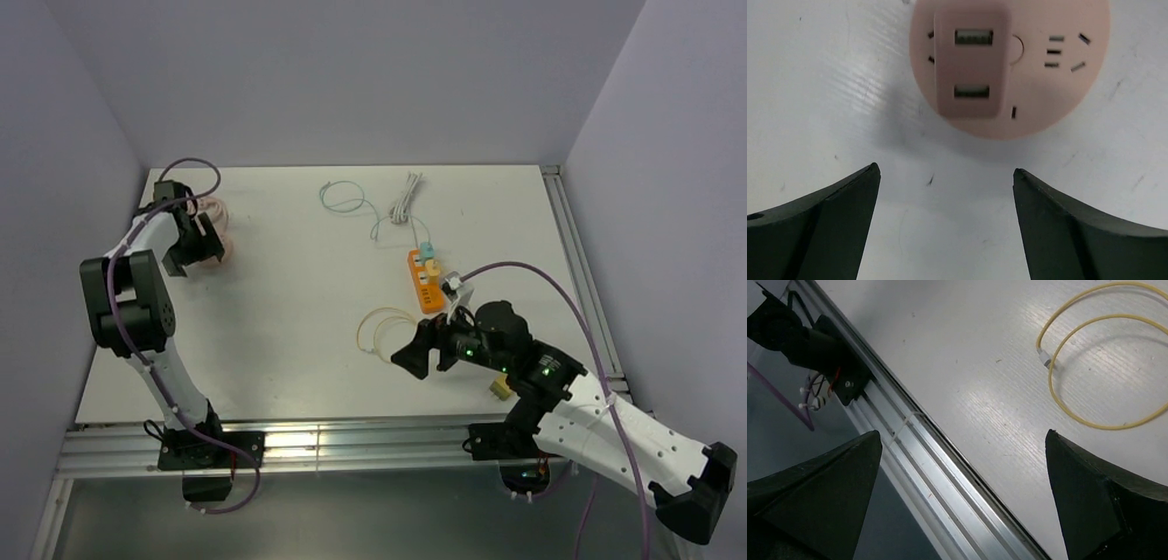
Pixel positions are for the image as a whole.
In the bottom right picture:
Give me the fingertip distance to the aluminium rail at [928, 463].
22.5 cm

